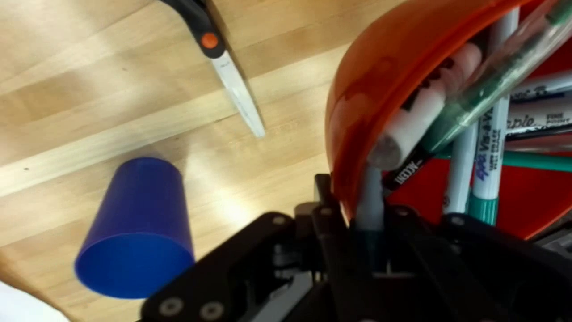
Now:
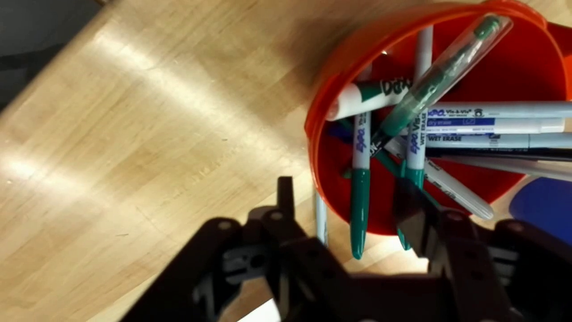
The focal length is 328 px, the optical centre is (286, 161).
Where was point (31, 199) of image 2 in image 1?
out of view
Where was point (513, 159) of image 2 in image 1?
out of view
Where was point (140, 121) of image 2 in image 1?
out of view
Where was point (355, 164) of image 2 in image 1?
moved
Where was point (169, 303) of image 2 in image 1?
on the gripper
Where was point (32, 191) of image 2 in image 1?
out of view
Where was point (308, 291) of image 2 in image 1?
on the gripper
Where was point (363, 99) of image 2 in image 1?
moved
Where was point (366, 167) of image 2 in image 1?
moved
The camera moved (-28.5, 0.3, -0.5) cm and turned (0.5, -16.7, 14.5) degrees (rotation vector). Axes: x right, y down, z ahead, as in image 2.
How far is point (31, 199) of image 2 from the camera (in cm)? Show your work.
Match in image 1: out of view, so can't triangulate
Depth: about 25.0 cm
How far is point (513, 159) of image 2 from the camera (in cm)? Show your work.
Match in image 1: out of view, so can't triangulate
Depth: about 19.6 cm
